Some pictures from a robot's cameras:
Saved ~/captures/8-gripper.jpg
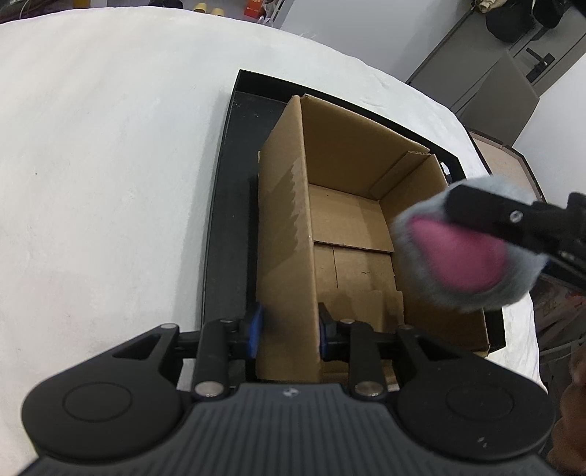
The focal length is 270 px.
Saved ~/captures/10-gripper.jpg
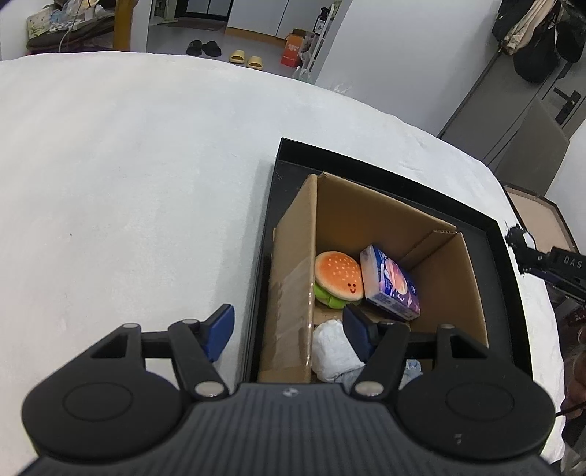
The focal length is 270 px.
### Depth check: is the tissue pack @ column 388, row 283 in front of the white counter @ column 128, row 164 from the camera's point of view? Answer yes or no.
Yes

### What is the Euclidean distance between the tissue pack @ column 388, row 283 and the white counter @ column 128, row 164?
The distance is about 29.0 centimeters.

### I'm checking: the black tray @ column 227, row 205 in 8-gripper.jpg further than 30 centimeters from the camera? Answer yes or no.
No

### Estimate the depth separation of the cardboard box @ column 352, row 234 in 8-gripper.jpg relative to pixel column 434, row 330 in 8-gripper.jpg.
The gap is 4.9 centimeters.

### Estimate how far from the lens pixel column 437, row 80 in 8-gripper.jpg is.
Pixel column 437, row 80 in 8-gripper.jpg sits about 117.5 centimeters away.

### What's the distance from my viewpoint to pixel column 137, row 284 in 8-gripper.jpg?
Looks like 17.3 centimeters.

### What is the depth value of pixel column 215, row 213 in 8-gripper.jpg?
The depth is 21.8 centimeters.

